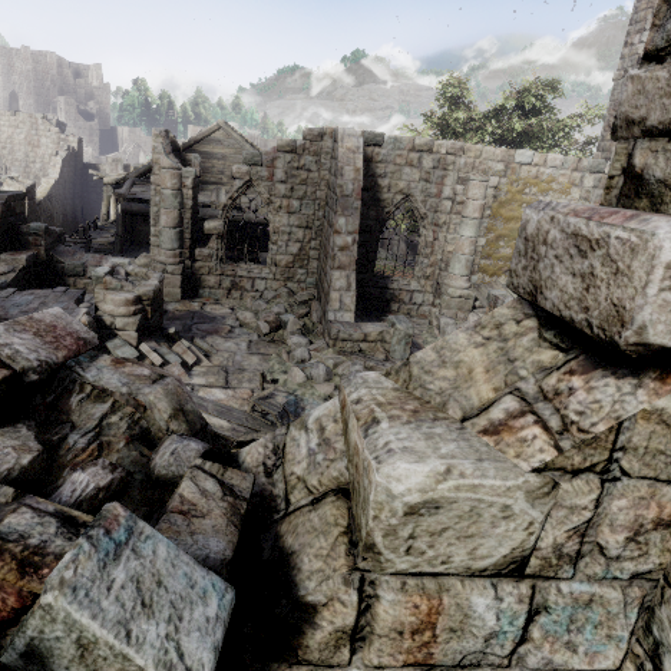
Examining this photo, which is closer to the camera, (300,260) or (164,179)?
(164,179)

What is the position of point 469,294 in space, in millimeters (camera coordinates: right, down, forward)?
(4555, -1496, 16311)

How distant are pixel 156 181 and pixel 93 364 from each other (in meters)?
13.5

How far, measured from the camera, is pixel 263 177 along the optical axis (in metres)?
14.5

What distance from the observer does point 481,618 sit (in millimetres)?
1987

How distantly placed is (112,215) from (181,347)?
21260 mm

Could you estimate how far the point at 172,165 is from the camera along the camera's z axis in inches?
527

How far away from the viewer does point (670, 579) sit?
2001 mm

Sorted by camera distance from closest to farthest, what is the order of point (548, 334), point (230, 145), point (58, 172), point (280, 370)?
point (548, 334) < point (280, 370) < point (230, 145) < point (58, 172)

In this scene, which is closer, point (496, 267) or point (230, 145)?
point (496, 267)

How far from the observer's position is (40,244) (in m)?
13.9

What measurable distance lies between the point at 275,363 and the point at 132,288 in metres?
3.88

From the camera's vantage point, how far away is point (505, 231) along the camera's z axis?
16.4 metres

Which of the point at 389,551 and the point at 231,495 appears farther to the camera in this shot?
the point at 231,495

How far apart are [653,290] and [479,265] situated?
1598 cm

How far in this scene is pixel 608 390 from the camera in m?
1.80

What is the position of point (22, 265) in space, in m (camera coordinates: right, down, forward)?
(-9.77, -2.17, 13.26)

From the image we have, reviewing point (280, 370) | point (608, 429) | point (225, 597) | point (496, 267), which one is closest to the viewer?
point (225, 597)

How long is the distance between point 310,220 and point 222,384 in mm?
7270

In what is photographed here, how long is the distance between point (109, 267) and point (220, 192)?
39.9 feet

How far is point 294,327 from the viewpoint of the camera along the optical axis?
13272mm

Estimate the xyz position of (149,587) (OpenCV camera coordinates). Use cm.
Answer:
(-49, 65, 122)

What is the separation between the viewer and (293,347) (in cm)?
1174
